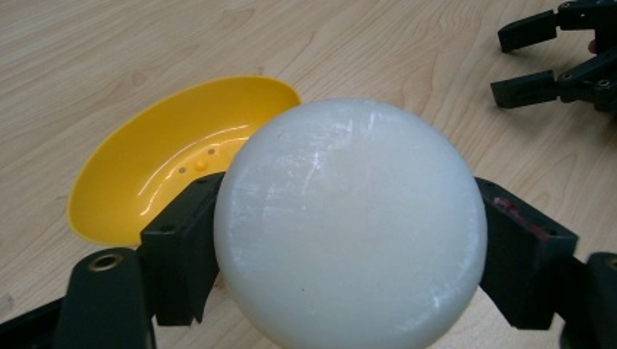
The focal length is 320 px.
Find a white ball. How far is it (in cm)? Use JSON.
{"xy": [349, 220], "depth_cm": 7.0}
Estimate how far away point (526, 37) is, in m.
0.271
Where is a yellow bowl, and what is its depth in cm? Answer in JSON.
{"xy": [178, 141], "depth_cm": 18.3}
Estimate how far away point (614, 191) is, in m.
0.225
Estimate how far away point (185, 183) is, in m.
0.182
